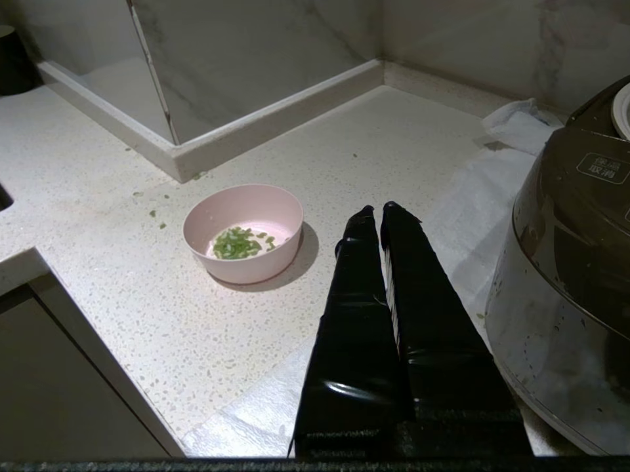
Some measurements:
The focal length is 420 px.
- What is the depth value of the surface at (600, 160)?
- 19.4 centimetres.
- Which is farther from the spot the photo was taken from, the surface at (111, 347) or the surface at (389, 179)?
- The surface at (389, 179).
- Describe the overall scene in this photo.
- A pale speckled countertop runs along a corner of marbled grey wall. A small bowl with chopped green pieces in it sits on the counter, and some green bits are scattered nearby. Black gripper fingers reach in from the bottom, and a rounded appliance with a dark lid stands on the right.
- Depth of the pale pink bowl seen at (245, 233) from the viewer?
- 47.1 centimetres.
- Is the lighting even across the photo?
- No, the middle of the countertop is bright while the corners and edges are darker.
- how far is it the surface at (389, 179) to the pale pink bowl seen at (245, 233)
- 19.5 centimetres.
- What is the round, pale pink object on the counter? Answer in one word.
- Bowl
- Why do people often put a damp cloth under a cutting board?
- It keeps the board from sliding around while they cut.
